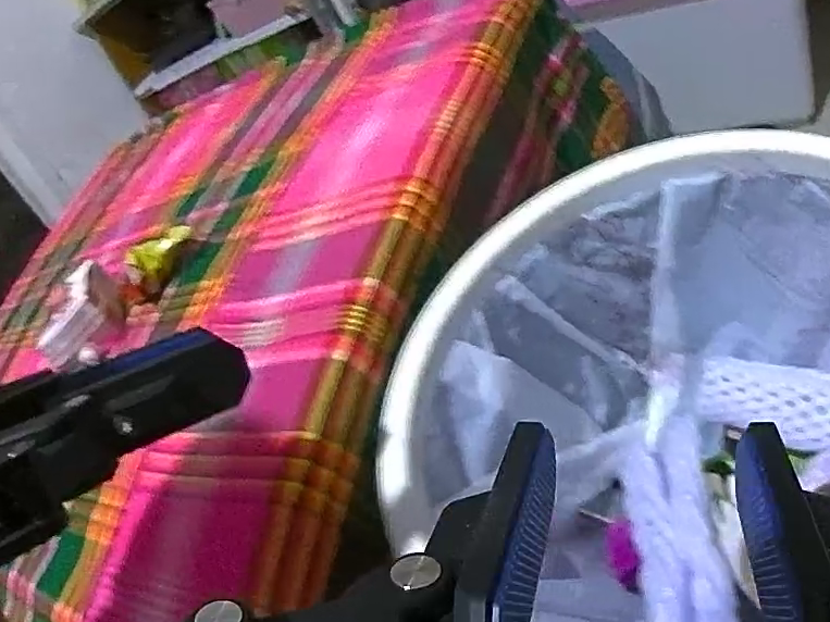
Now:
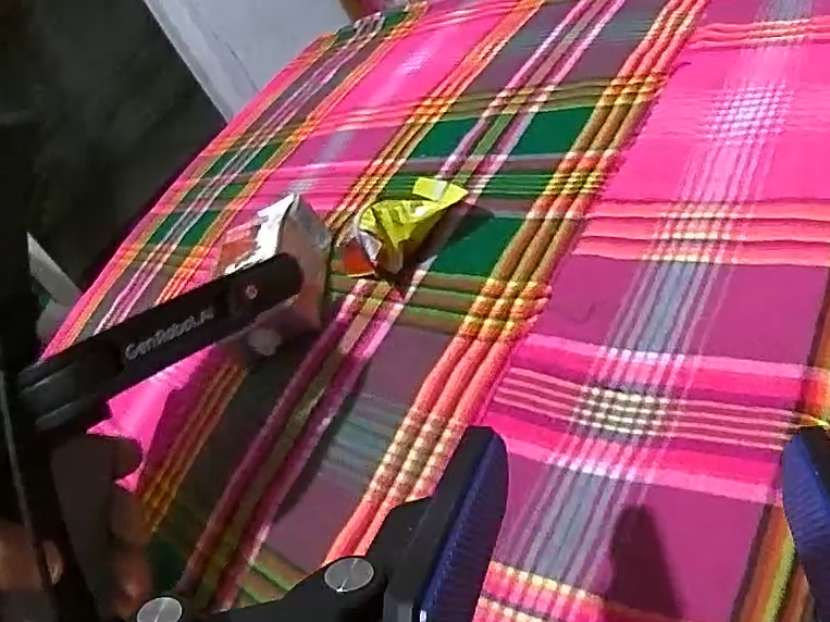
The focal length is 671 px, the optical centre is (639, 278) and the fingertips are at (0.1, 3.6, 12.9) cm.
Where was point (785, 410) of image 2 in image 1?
[339, 305]
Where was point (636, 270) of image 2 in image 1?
[280, 252]
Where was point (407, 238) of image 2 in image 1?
[158, 267]
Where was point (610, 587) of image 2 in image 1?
[233, 427]
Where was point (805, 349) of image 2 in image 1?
[355, 269]
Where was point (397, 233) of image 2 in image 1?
[150, 263]
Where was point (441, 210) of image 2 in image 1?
[178, 243]
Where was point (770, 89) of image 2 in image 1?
[382, 117]
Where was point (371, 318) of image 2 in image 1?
[140, 326]
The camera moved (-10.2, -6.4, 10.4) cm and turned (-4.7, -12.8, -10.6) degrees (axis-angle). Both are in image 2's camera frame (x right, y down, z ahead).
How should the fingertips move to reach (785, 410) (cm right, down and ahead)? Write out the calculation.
In image 1: (339, 305)
Lens distortion: too large to triangulate
Depth: about 17.5 cm
Right of the camera: about 3.9 cm
Down from the camera: about 3.6 cm
Offset = (right, down, depth) - fingertips = (3.9, 3.6, 17.5) - (0.1, 3.6, 12.9) = (3.8, 0.0, 4.6) cm
Between the fingers? no
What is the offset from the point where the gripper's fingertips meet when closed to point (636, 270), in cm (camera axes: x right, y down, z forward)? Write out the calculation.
In image 1: (280, 252)
Lens distortion: too large to triangulate
Depth: about 23.0 cm
Right of the camera = (x - centre x) * depth / focal length = (636 - 639) * 23.0 / 671 = -0.1 cm
Down from the camera = (y - centre y) * depth / focal length = (270 - 278) * 23.0 / 671 = -0.3 cm
Offset = (right, down, depth) - fingertips = (-0.1, -0.3, 23.0) - (0.1, 3.6, 12.9) = (-0.2, -3.9, 10.1) cm
Between the fingers? no
